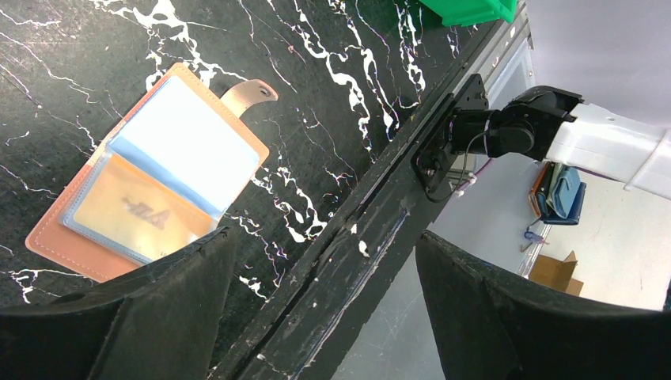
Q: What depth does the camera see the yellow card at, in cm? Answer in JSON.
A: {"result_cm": 21.6}
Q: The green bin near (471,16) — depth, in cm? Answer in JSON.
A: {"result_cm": 41.5}
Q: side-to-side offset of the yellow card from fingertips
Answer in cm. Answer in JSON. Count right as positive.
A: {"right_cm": -12.3}
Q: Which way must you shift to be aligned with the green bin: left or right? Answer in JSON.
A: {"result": "right"}
